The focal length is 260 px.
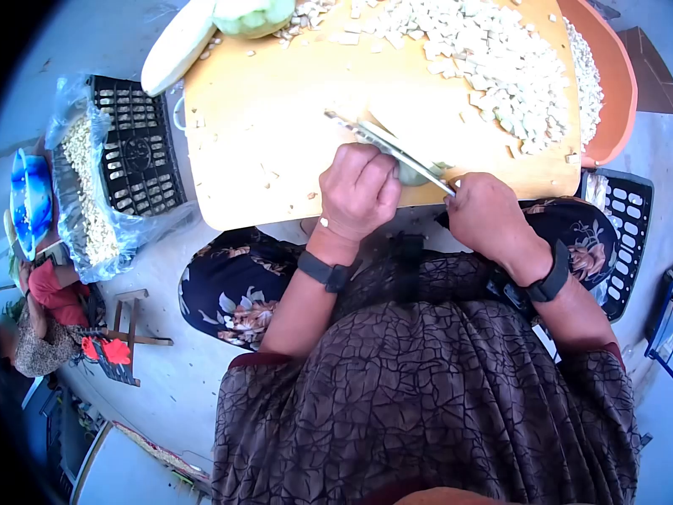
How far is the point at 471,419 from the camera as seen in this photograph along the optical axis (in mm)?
138

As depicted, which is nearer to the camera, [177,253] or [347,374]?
[347,374]

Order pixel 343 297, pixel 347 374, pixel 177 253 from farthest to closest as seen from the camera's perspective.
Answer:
pixel 177 253
pixel 343 297
pixel 347 374

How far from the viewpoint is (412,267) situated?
340 millimetres

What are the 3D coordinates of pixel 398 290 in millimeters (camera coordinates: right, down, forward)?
(79, 48, 319)

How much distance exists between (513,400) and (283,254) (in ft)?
1.184

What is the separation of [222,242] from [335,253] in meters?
0.206

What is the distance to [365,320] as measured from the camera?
9.97 inches

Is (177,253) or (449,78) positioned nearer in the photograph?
(449,78)

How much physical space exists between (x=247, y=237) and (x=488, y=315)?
0.387m

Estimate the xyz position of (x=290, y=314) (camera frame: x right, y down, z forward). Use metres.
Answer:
(-0.056, 0.072, 0.297)

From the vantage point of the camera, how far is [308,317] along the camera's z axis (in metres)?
0.292

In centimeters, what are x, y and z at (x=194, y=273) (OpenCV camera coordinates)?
(-17.9, 2.5, 28.9)

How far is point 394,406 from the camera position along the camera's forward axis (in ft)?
0.564

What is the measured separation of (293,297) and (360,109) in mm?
241

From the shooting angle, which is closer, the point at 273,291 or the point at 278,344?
the point at 278,344

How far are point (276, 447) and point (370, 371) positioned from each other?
0.105m

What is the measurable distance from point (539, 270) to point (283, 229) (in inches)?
23.60

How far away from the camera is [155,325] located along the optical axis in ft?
3.007

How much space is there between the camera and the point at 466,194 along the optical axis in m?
0.213

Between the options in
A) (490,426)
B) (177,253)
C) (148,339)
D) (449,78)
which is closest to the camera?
(490,426)

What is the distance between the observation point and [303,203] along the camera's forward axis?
33.4 centimetres

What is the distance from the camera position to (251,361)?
25.8 cm
